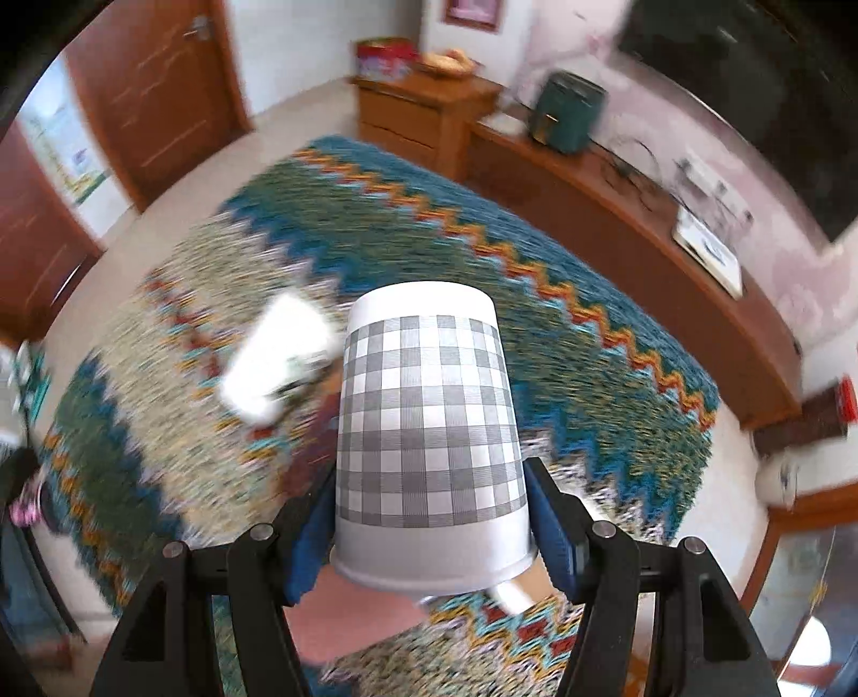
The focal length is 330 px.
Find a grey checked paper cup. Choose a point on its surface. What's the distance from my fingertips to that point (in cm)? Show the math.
Where the fingertips would meet: at (437, 469), depth ≈ 12.9 cm
Grey checked paper cup: at (430, 475), depth ≈ 7.8 cm
Ahead = object depth - fingertip depth = 7.8 - 12.9 = -5.1 cm
Right of the fingertips ≈ -0.2 cm
Down from the fingertips ≈ -1.3 cm
Straight-line distance = √(ahead² + right² + down²) = √((-5.1)² + (-0.2)² + (-1.3)²) = 5.3 cm
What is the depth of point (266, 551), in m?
0.065
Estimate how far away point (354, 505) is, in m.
0.083
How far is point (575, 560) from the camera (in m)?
0.065
